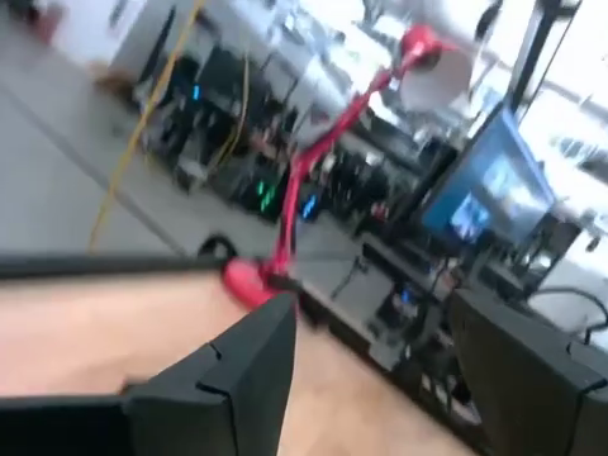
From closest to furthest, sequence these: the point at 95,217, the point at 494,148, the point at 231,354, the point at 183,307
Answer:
the point at 231,354 → the point at 183,307 → the point at 494,148 → the point at 95,217

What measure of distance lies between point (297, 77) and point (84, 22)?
270.4cm

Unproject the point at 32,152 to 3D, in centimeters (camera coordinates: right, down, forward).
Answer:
(-176.0, -49.0, 278.8)

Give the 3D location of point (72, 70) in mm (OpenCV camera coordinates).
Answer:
(-2944, -2017, 5457)

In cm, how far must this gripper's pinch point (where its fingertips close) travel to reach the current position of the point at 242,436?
5.3

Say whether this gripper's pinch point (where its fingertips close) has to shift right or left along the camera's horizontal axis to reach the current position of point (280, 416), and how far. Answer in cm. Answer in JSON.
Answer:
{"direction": "left", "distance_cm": 2.3}

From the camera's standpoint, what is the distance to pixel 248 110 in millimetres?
4209

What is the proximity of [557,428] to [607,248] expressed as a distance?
16.429 ft

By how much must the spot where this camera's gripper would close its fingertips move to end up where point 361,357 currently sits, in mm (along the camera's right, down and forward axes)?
(89, 220, 640)

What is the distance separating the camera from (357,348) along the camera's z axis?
2.463 ft

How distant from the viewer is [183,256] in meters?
0.633

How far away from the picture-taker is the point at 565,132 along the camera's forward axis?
3.831m

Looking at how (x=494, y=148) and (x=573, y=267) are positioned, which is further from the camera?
(x=573, y=267)

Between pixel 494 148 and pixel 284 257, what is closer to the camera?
pixel 284 257

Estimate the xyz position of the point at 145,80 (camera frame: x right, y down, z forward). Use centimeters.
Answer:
(-195.6, -182.7, 523.0)

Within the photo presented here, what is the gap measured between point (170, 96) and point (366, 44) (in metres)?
2.177

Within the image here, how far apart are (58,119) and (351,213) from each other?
3.047 metres

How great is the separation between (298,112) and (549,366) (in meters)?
4.879

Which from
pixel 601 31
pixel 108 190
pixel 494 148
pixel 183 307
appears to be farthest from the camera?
pixel 601 31

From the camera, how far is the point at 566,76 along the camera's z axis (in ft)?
11.984

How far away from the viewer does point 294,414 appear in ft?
1.552

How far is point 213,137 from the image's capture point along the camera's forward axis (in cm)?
431.0

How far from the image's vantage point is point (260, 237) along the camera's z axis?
4213 millimetres

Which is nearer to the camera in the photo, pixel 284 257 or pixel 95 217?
pixel 284 257

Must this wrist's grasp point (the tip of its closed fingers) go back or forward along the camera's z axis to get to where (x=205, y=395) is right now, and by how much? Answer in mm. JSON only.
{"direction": "back", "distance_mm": 51}

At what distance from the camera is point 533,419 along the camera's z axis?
0.067 metres

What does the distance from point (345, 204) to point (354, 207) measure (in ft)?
0.361
